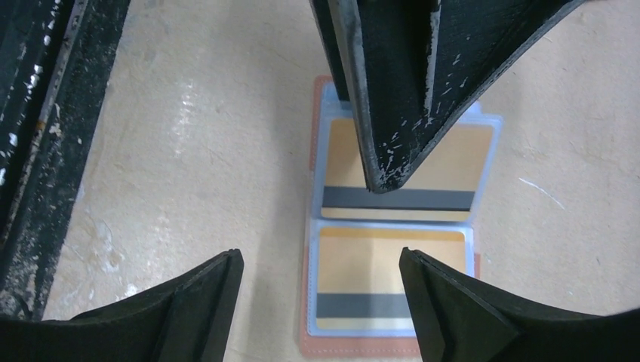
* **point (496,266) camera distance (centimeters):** 19.9
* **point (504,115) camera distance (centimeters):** 21.2
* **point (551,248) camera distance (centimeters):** 20.5
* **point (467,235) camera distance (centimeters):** 19.4
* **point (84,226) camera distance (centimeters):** 17.4
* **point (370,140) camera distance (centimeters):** 11.1
